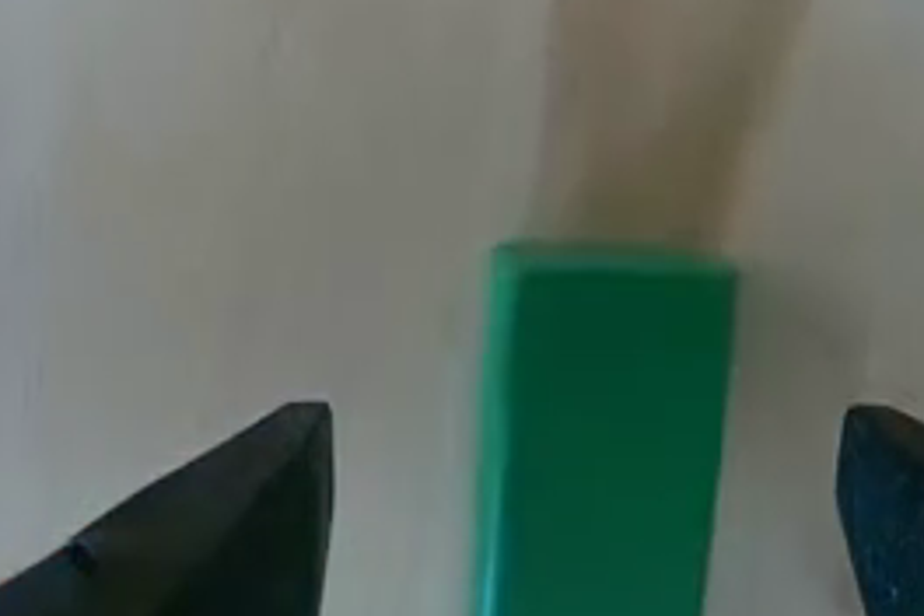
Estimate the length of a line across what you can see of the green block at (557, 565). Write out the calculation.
Actual size ~ 2.4 cm
Edge pixels: (477, 560), (701, 576)
Size in the image = sqrt((701 - 477)**2 + (576 - 560)**2) = 225 px
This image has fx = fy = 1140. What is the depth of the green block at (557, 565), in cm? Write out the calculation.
Distance = focal length * actual size / size in the image = 1140 * 2.4 / 225 = 12.2 cm
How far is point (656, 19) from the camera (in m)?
0.123
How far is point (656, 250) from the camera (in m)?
0.127
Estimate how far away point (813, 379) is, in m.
0.132
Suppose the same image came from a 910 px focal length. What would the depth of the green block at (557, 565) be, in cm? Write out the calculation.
Distance = focal length * actual size / size in the image = 910 * 2.4 / 225 = 9.7 cm
